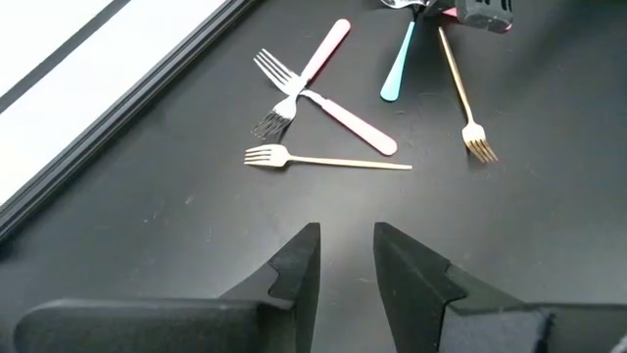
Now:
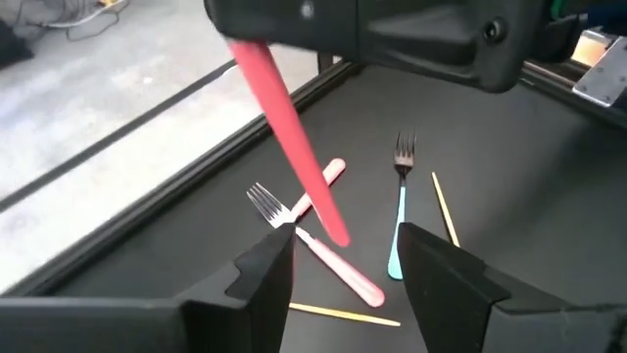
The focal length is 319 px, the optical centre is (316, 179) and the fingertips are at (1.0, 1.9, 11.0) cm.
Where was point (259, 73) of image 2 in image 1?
out of view
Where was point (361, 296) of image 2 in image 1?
[376, 147]
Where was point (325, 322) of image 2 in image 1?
[344, 172]
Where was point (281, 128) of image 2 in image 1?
out of view
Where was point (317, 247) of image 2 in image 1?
[331, 107]
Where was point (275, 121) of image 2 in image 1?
out of view
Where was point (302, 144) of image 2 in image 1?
out of view
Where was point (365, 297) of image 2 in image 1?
[380, 148]
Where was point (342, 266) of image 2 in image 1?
[356, 121]
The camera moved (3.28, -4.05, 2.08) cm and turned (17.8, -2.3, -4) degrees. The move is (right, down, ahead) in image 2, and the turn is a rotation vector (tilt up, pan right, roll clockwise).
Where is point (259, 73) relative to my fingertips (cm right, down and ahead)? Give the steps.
Same point in image 1: out of view, so can't triangulate
Estimated depth ≈ 8.6 cm
Right of the camera = (x − centre x) × depth / focal length = (259 − 316) × 8.6 / 319 = -1.5 cm
Down from the camera = (y − centre y) × depth / focal length = (73 − 179) × 8.6 / 319 = -2.9 cm
Offset = (right, down, depth) − fingertips = (-1.5, -2.9, 8.6) − (1.0, 1.9, 11.0) = (-2.5, -4.8, -2.4) cm
Would the fingertips close on that exact spot? no
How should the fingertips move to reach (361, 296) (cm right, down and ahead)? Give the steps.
Same point in image 1: (376, 147)
Lens distortion: small
Corrected for the turn = (376, 147) rotated by (-17.8, 2.3, 4) degrees = (389, 252)
Parallax in y = 252 − 296 = -44 px
Pixels from centre = 252 − 179 = 73 px
Depth = (focal length × move down − pixels from centre × move ahead) / parallax = (319 × (-4.05) − 73 × 2.08) / (-44) = (-1291.95 − 151.84) / (-44) = -1443.79 / (-44) = 32.8 cm
Right of the camera = (x − centre x) × depth / focal length = (361 − 316) × 32.8 / 319 = 4.6 cm
Down from the camera = (y − centre y) × depth / focal length = (296 − 179) × 32.8 / 319 = 12.0 cm
Offset = (right, down, depth) − fingertips = (4.6, 12.0, 32.8) − (1.0, 1.9, 11.0) = (3.6, 10.1, 21.8) cm
Would the fingertips close on that exact spot? no
